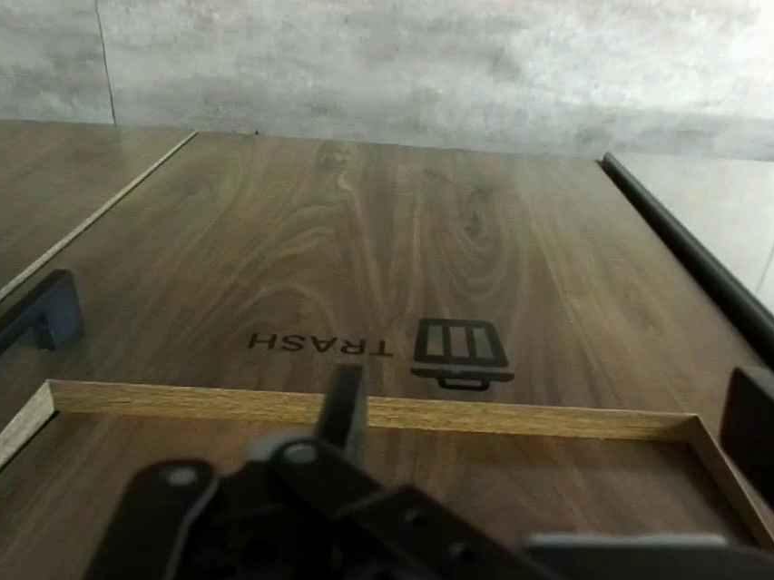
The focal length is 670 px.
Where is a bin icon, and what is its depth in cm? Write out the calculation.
Location: (459, 343)
Endpoints: (414, 352), (506, 357)
Apparent span = √((506 - 414)² + (357 - 352)²) = 92 px
True span ≈ 5.4 cm
Distance = focal length × true span / apparent span = 670 × 5.4 / 92 = 39.3 cm
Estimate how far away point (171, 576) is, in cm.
8.6
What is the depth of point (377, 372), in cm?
36.8
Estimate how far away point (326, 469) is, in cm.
11.2
